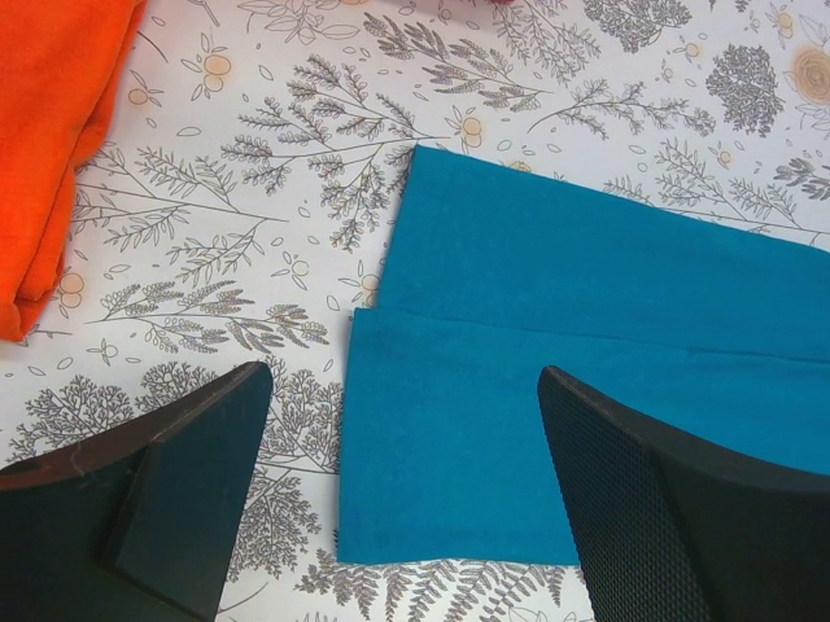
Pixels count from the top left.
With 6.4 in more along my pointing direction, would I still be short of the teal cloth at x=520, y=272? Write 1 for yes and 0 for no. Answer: 0
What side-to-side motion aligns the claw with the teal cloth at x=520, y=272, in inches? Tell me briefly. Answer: Looks like 2.5 in to the right.
